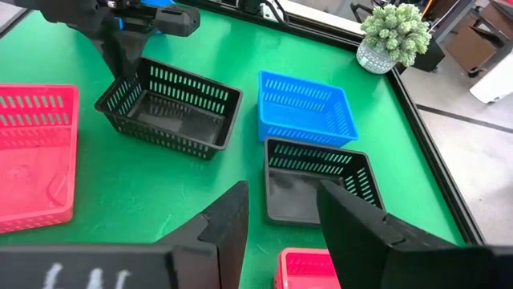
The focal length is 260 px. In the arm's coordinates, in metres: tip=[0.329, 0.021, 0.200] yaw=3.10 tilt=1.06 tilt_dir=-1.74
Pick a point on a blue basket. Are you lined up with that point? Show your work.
Blue basket: at (305, 115)
Spot straight below the gripper: (221, 288)
Gap right in the image ≈ 0.119 m
Gap up in the image ≈ 0.271 m
Image right, in the arm's axes = (cos(yaw), sin(yaw)) = (cos(3.10), sin(3.10)) = (-0.999, 0.042)
Image up, in the arm's axes = (-sin(yaw), cos(yaw)) = (-0.042, -0.999)
Move = gap right × image right + gap up × image up = 0.119 × (-0.999, 0.042) + 0.271 × (-0.042, -0.999) = (-0.130, -0.266) m
New position = tip + move = (0.329, 0.021) + (-0.130, -0.266) = (0.199, -0.245) m
Length of the move = √((-0.130)² + (-0.266)²) = 0.296 m
Lined up (within 0.02 m)? 0.296 ≥ 0.02, so no
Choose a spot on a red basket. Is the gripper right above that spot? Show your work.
Red basket: at (38, 107)
Spot straight below the gripper: (221, 288)
Gap right in the image ≈ -0.225 m
Gap up in the image ≈ 0.159 m
Image right, in the arm's axes = (cos(yaw), sin(yaw)) = (cos(3.10), sin(3.10)) = (-0.999, 0.042)
Image up, in the arm's axes = (-sin(yaw), cos(yaw)) = (-0.042, -0.999)
Move = gap right × image right + gap up × image up = -0.225 × (-0.999, 0.042) + 0.159 × (-0.042, -0.999) = (0.218, -0.168) m
New position = tip + move = (0.329, 0.021) + (0.218, -0.168) = (0.547, -0.147) m
Length of the move = √(0.218² + (-0.168)²) = 0.275 m
Lined up (within 0.02 m)? 0.275 ≥ 0.02, so no
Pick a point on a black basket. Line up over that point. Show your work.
Black basket: at (171, 107)
Spot straight below the gripper: (221, 288)
Gap right in the image ≈ -0.096 m
Gap up in the image ≈ 0.228 m
Image right, in the arm's axes = (cos(yaw), sin(yaw)) = (cos(3.10), sin(3.10)) = (-0.999, 0.042)
Image up, in the arm's axes = (-sin(yaw), cos(yaw)) = (-0.042, -0.999)
Move = gap right × image right + gap up × image up = -0.096 × (-0.999, 0.042) + 0.228 × (-0.042, -0.999) = (0.086, -0.232) m
New position = tip + move = (0.329, 0.021) + (0.086, -0.232) = (0.415, -0.211) m
Length of the move = √(0.086² + (-0.232)²) = 0.247 m
Lined up already (within 0.02 m)? 0.247 ≥ 0.02, so no
